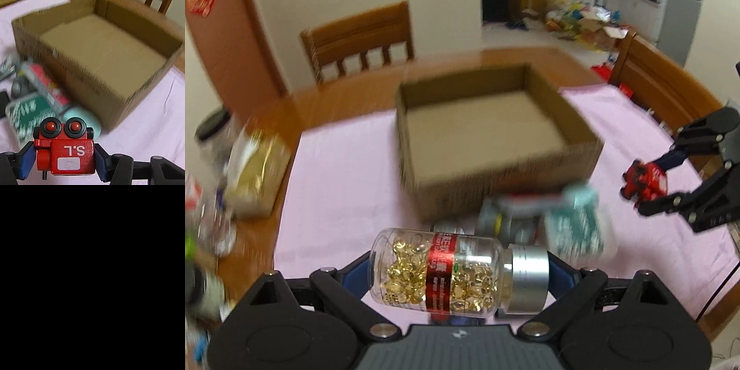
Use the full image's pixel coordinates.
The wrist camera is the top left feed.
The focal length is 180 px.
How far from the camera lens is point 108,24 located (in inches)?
16.92

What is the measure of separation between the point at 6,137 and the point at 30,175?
68 mm

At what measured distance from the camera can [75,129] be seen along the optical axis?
0.131 meters

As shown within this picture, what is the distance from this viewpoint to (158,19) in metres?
0.536

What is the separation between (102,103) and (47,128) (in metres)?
0.116

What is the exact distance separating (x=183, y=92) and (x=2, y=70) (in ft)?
1.187

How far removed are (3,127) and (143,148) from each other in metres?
0.216

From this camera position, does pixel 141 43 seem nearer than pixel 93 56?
No

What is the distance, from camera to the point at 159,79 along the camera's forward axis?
308 mm

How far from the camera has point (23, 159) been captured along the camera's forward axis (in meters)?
0.096

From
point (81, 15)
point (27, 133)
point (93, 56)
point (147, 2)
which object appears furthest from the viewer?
point (147, 2)

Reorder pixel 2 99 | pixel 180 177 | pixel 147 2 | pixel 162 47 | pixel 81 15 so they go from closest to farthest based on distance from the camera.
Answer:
pixel 180 177 → pixel 2 99 → pixel 162 47 → pixel 81 15 → pixel 147 2

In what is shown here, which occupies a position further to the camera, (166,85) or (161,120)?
(166,85)

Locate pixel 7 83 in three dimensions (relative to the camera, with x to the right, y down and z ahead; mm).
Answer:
(-149, -17, 290)

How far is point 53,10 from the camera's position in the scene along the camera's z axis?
0.344m

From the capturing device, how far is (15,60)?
310mm

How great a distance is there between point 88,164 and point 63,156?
0.75 inches

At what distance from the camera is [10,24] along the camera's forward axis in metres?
0.399

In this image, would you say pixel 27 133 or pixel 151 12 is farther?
pixel 151 12

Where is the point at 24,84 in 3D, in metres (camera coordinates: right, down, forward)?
(-0.100, -0.013, 0.252)

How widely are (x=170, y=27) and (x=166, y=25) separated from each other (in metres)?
0.015

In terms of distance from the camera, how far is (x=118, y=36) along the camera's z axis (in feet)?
1.320

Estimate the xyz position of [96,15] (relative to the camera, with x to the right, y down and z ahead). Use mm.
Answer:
(17, -206, 448)
